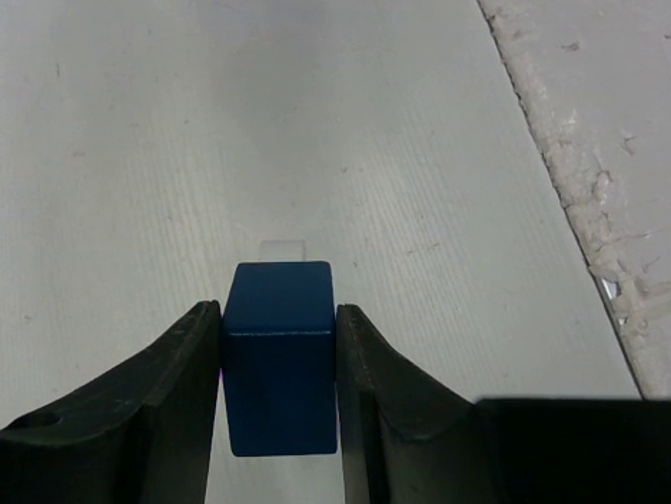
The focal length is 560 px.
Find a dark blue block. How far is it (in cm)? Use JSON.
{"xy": [281, 314], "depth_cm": 14.6}
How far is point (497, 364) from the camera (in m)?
0.289
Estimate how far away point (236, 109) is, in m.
0.341
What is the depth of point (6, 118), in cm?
34.6
